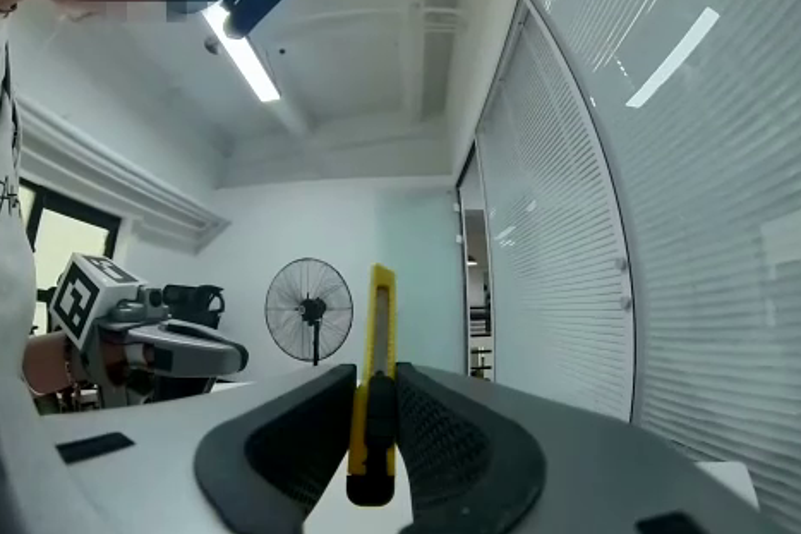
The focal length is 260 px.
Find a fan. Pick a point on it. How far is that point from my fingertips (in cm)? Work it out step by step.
Where the fingertips would meet: pixel (362, 357), depth ≈ 10.7 cm
Fan: pixel (307, 309), depth ≈ 191.6 cm
Forward = object depth - fingertip depth = 191.6 - 10.7 = 180.9 cm
Right of the fingertips ≈ -53.3 cm
Down from the fingertips ≈ 51.6 cm
Distance = √(forward² + right² + down²) = √(180.9² + (-53.3)² + 51.6²) = 195.5 cm
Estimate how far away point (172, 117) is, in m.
2.456
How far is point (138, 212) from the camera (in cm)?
217.8
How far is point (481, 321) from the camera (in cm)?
253.1
